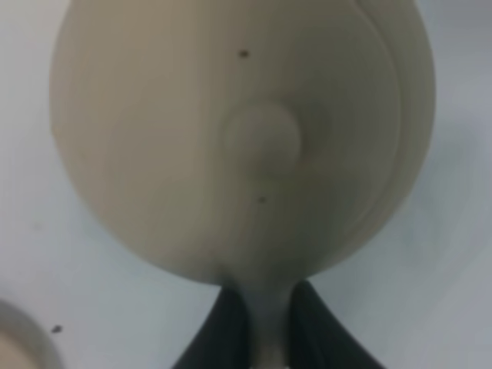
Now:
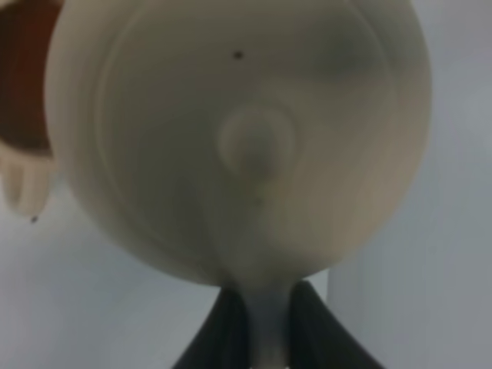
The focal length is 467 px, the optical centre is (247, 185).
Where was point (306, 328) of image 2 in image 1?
on the gripper
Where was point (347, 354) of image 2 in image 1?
on the gripper
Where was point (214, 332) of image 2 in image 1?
on the gripper
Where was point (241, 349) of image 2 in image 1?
on the gripper
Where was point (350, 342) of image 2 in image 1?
on the gripper
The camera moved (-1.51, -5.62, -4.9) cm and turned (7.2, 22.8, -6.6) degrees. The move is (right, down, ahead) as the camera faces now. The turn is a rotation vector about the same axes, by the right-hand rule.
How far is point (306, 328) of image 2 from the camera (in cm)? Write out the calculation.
In image 1: it moves with the camera, so can't triangulate
Depth ≈ 9.2 cm
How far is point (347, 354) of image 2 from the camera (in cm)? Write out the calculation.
In image 1: it moves with the camera, so can't triangulate
Depth ≈ 8.2 cm
